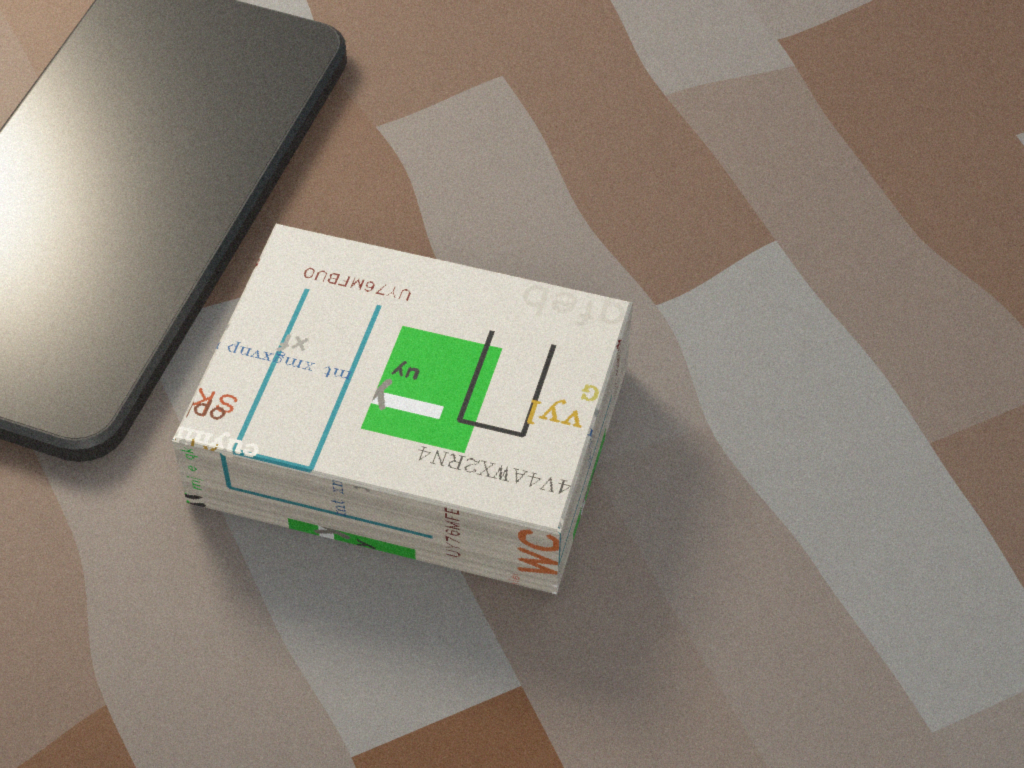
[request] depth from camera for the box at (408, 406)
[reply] 42.2 cm
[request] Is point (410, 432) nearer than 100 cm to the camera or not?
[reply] Yes
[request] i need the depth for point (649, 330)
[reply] 46.9 cm
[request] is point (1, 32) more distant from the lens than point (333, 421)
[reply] Yes
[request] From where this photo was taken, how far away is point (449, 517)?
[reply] 41.0 cm
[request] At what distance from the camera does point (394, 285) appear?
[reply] 44.3 cm
